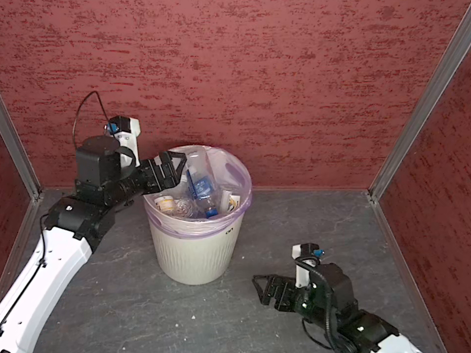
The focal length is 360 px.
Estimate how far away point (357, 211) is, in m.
1.192
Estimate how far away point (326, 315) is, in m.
0.611
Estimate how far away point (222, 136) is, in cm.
109.8
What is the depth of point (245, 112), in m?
1.024
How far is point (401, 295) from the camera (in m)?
0.993
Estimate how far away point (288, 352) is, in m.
0.890
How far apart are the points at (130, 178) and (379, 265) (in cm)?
81.7
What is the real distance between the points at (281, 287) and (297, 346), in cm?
26.8
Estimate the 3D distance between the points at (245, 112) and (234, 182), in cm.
23.8
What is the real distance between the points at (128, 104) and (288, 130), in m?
0.479
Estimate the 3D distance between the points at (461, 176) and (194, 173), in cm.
66.5
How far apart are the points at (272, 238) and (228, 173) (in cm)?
30.7
